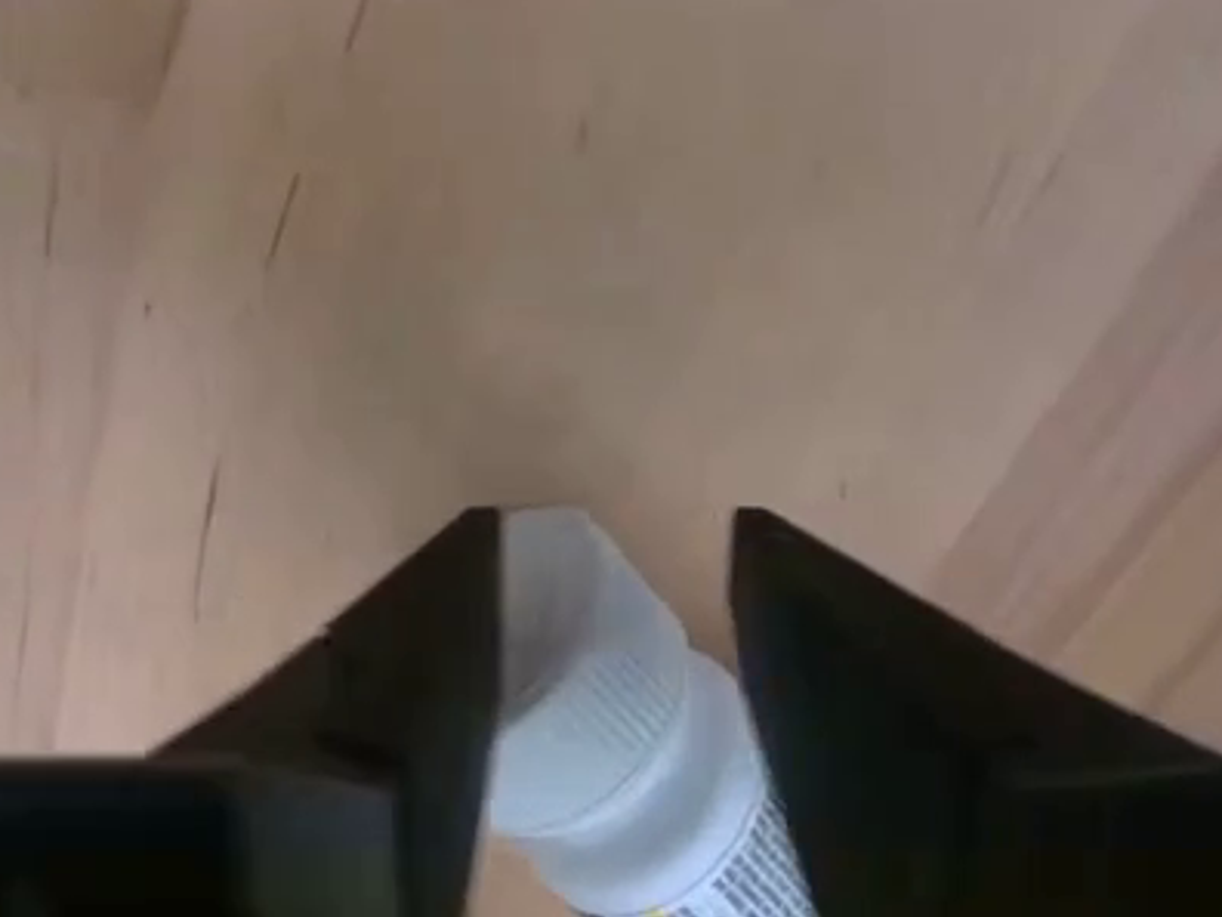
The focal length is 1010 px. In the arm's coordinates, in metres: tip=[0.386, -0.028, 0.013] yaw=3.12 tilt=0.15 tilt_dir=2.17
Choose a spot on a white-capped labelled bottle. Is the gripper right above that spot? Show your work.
White-capped labelled bottle: at (621, 770)
Going straight down, the gripper lands at: (600, 459)
Gap right in the picture ≈ 0.000 m
Gap up in the picture ≈ -0.027 m
Picture right, in the arm's axes = (cos(yaw), sin(yaw)) = (cos(3.12), sin(3.12)) = (-1.000, 0.022)
Picture up, in the arm's axes = (-sin(yaw), cos(yaw)) = (-0.022, -1.000)
Move = gap right × picture right + gap up × picture up = 0.000 × (-1.000, 0.022) + (-0.027) × (-0.022, -1.000) = (0.001, 0.027) m
Target = tip + move = (0.386, -0.028) + (0.001, 0.027) = (0.387, -0.001) m
Length of the move = √(0.001² + 0.027²) = 0.027 m
Lined up (within 0.02 m)? 0.027 ≥ 0.02, so no
